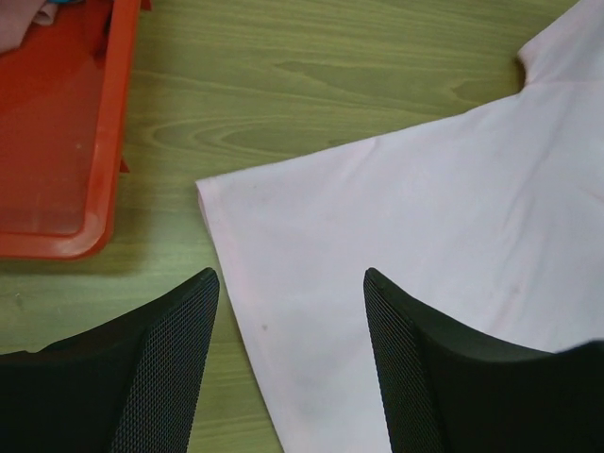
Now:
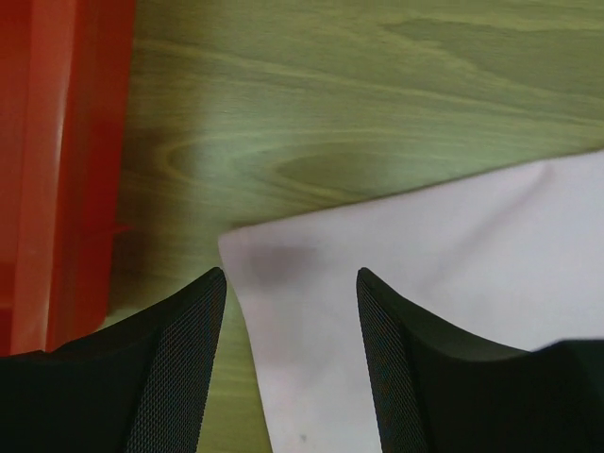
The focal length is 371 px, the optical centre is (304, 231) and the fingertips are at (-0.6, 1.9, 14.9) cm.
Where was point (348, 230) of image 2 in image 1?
[272, 175]
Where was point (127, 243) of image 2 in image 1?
[126, 190]
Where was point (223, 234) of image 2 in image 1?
[199, 180]
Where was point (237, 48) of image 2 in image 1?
[193, 75]
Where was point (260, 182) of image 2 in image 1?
[212, 147]
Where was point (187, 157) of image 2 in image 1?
[165, 134]
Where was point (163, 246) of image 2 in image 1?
[151, 190]
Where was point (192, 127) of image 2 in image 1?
[168, 117]
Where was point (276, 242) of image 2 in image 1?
[232, 185]
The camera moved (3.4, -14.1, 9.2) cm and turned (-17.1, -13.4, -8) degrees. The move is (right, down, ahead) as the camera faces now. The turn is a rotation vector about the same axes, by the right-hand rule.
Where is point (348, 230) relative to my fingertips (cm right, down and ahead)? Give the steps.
Match in image 1: (272, 175)
Lens distortion: small
Corrected for the turn = (272, 175) rotated by (17.1, 13.4, 8) degrees = (378, 53)
Disparity in y = 53 − 230 = -177 px
Pixels from centre = 53 − 231 = -178 px
Depth = (focal length × move down − pixels from centre × move ahead) ÷ disparity = (371 × (-14.1) − (-178) × 9.2) ÷ (-177) = (-5231.1 − (-1637.6)) ÷ (-177) = -3593.5 ÷ (-177) = 20.3 cm
Right of the camera = (x − centre x) × depth ÷ focal length = (348 − 304) × 20.3 ÷ 371 = 2.4 cm
Down from the camera = (y − centre y) × depth ÷ focal length = (230 − 231) × 20.3 ÷ 371 = -0.1 cm
Offset = (right, down, depth) − fingertips = (2.4, -0.1, 20.3) − (-0.6, 1.9, 14.9) = (3.0, -2.0, 5.4) cm
Is that point where the fingertips would close? no
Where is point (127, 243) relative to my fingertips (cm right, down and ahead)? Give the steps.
Match in image 1: (126, 190)
Lens distortion: small
Corrected for the turn = (126, 190) rotated by (17.1, 13.4, 8) degrees = (228, 59)
Disparity in y = 59 − 243 = -184 px
Pixels from centre = 59 − 231 = -172 px
Depth = (focal length × move down − pixels from centre × move ahead) ÷ disparity = (371 × (-14.1) − (-172) × 9.2) ÷ (-184) = (-5231.1 − (-1582.4)) ÷ (-184) = -3648.7 ÷ (-184) = 19.8 cm
Right of the camera = (x − centre x) × depth ÷ focal length = (127 − 304) × 19.8 ÷ 371 = -9.4 cm
Down from the camera = (y − centre y) × depth ÷ focal length = (243 − 231) × 19.8 ÷ 371 = 0.6 cm
Offset = (right, down, depth) − fingertips = (-9.4, 0.6, 19.8) − (-0.6, 1.9, 14.9) = (-8.8, -1.3, 4.9) cm
Is that point where the fingertips would close? no
